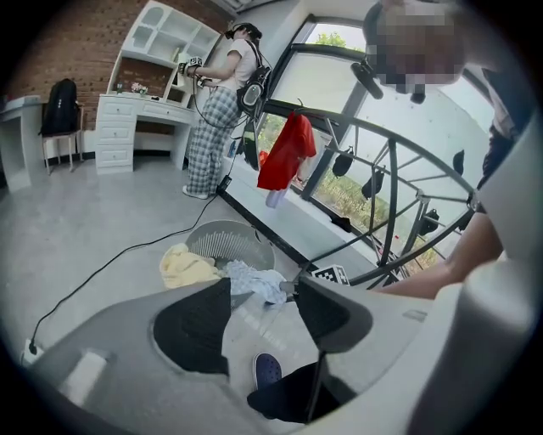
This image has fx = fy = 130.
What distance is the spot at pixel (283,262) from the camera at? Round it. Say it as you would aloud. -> Ninety-four centimetres
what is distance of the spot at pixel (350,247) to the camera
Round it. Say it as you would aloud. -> Seventy-six centimetres
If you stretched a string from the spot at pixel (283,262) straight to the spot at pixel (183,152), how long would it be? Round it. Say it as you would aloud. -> One hundred sixty-eight centimetres
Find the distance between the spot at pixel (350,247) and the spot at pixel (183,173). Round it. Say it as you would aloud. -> One hundred eighty-eight centimetres
